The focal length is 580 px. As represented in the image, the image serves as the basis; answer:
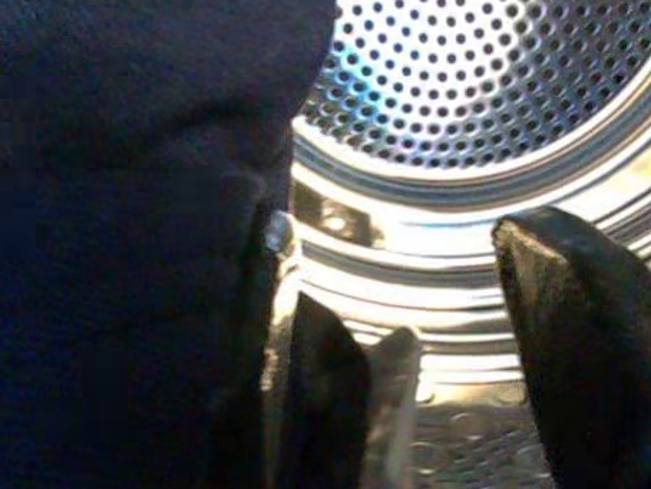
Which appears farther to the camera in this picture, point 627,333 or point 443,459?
point 443,459

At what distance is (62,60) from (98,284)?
2.6 centimetres

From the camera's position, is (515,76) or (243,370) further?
(515,76)

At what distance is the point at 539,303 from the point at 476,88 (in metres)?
0.386

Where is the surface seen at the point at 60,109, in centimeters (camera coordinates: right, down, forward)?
(-3.1, -1.6, 6.6)

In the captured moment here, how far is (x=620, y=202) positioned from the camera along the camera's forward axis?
439 millimetres

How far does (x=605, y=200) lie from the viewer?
443mm

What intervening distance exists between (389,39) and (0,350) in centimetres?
40.9

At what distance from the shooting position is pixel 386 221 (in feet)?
1.508

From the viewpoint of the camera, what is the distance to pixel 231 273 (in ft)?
0.252

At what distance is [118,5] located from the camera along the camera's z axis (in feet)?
0.217

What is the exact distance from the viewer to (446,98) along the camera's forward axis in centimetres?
44.1

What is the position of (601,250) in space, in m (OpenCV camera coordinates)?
(0.035, 0.001, 0.075)

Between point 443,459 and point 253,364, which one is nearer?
point 253,364

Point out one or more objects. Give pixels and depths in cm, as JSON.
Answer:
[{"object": "dark navy garment", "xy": [68, 181], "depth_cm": 6.7}]

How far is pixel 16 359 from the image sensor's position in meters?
0.061

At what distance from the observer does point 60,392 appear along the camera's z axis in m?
0.061
